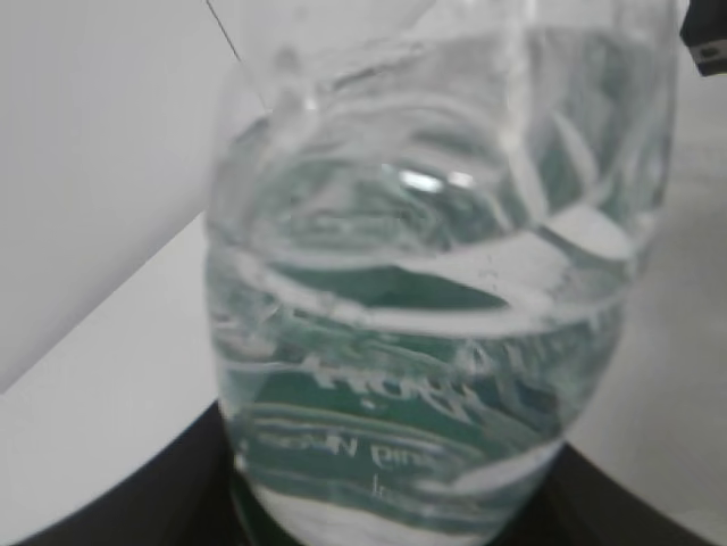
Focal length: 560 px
In this image, the depth of pixel (152, 453) is roughly 24.3 cm.
Pixel (105, 498) has a depth from the camera of 7.4 cm.
The segment joining pixel (152, 453) and pixel (132, 94) has a length of 25.6 cm.
Pixel (111, 175) is at a depth of 38.6 cm.
In this photo, of pixel (105, 435) and pixel (132, 94), the one closer to the camera is pixel (105, 435).
The estimated distance from pixel (105, 435) to pixel (636, 476) is 22.8 cm.
